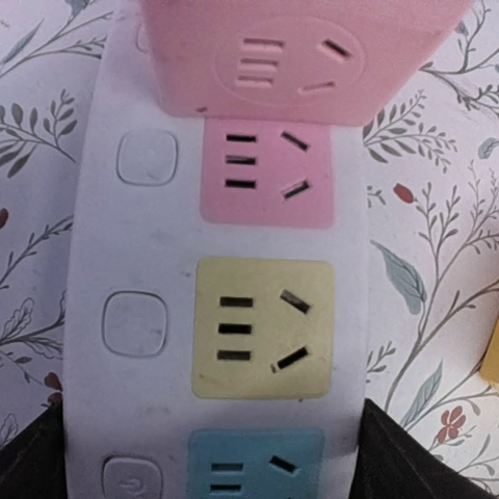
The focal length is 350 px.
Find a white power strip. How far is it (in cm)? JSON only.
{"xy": [203, 366], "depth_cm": 7.9}
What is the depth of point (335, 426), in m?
0.077
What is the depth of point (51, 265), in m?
0.112
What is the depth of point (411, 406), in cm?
10.7
